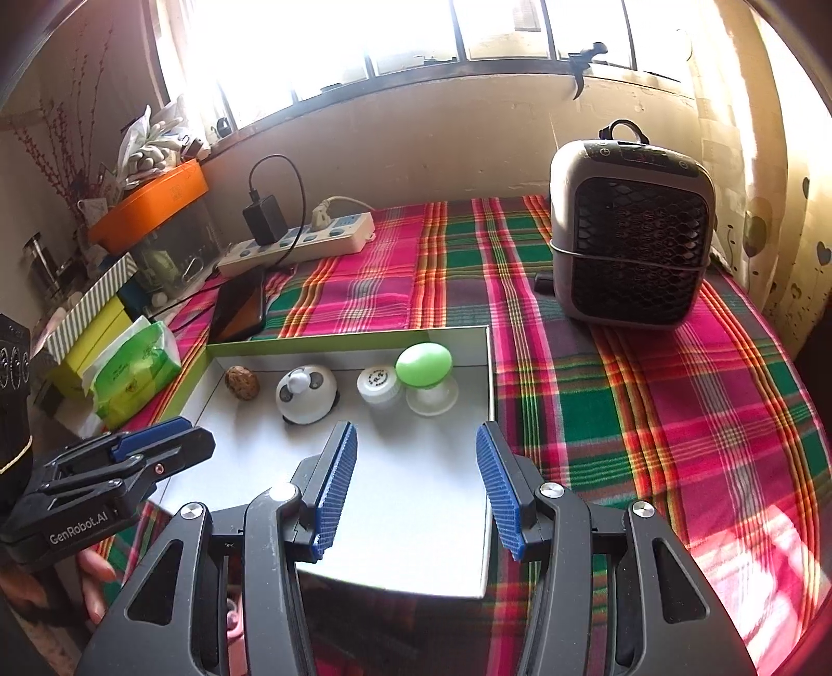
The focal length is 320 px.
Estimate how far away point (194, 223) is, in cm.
47.2
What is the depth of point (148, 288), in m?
0.45
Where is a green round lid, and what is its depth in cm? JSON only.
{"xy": [423, 364], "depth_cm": 17.9}
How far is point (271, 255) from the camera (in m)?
0.40
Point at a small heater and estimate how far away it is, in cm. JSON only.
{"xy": [634, 209], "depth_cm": 14.1}
